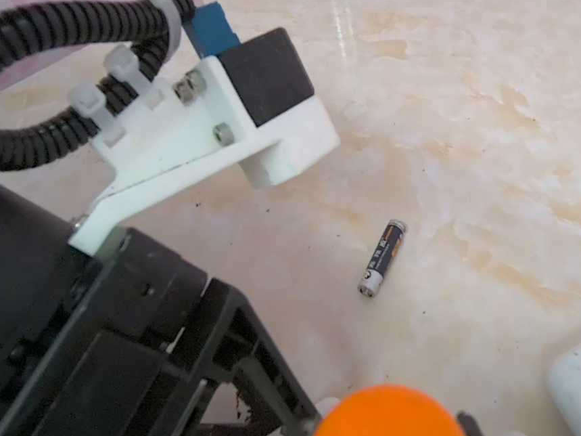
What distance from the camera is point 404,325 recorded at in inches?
8.43

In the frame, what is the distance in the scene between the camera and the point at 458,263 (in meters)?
0.23

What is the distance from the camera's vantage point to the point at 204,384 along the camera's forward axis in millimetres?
128

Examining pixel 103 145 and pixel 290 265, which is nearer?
pixel 103 145

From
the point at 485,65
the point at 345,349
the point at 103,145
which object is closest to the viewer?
the point at 103,145

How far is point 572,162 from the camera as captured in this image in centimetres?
24.4

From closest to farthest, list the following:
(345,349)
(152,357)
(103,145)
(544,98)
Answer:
(152,357)
(103,145)
(345,349)
(544,98)

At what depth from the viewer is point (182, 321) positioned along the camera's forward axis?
5.03 inches

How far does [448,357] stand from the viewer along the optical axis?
199mm

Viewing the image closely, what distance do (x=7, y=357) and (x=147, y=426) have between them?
33 millimetres

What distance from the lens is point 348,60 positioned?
36.4 cm

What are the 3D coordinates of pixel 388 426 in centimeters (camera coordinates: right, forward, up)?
(1.6, 7.4, -3.1)

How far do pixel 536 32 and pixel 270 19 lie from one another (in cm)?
24.4

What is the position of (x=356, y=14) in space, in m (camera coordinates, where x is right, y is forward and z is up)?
(0.063, 0.411, 0.179)

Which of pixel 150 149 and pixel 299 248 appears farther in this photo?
pixel 299 248

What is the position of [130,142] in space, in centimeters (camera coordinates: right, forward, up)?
(-4.5, 14.4, 2.1)

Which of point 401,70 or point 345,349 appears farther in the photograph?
point 401,70

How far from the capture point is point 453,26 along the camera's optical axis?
36.3 cm

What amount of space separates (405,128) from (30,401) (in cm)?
25.0

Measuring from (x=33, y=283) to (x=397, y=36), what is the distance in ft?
1.10

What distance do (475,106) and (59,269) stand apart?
26.4 centimetres

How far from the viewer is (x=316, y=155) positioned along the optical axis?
15.7cm

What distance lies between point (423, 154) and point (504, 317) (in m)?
0.11
